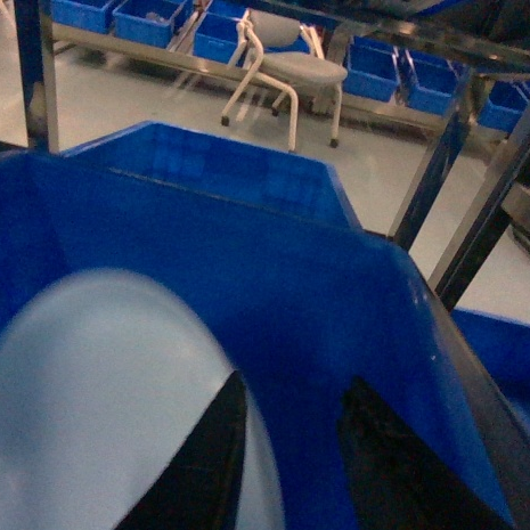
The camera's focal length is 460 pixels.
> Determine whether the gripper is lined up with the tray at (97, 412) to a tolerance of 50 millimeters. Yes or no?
no
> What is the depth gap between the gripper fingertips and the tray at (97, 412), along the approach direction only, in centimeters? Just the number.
6.3
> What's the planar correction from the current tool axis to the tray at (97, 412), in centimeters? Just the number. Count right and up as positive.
(-7.5, -7.4)
